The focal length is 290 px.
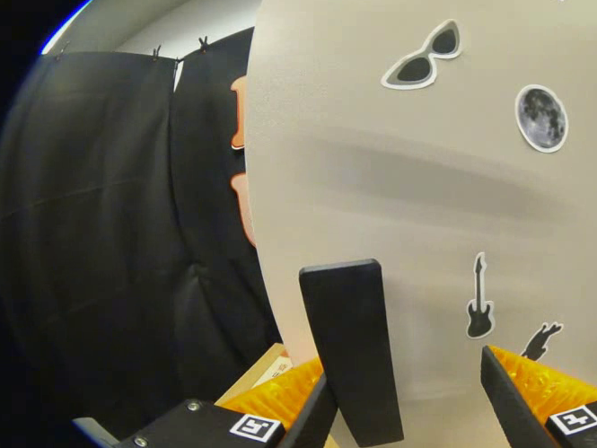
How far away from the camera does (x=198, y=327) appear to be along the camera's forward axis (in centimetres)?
97.5

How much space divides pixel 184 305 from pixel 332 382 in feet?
3.261

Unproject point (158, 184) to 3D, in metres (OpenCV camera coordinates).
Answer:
(-0.537, -0.161, 0.999)

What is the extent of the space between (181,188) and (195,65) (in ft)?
1.936

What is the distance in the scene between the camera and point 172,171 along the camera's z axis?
102.0 centimetres

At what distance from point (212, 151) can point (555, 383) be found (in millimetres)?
1041

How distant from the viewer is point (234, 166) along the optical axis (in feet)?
3.044

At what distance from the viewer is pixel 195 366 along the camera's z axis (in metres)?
0.943

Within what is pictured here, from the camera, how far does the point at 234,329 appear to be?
3.281 ft

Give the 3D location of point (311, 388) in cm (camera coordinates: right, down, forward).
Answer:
(-0.1, 8.1, 11.1)

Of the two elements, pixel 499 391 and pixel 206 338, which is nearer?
pixel 499 391

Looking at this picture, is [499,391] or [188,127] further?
[188,127]

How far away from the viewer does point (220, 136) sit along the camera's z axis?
94.4 centimetres

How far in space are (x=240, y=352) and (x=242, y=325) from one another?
133mm

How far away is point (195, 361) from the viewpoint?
0.948 meters

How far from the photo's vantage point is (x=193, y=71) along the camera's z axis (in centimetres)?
100.8
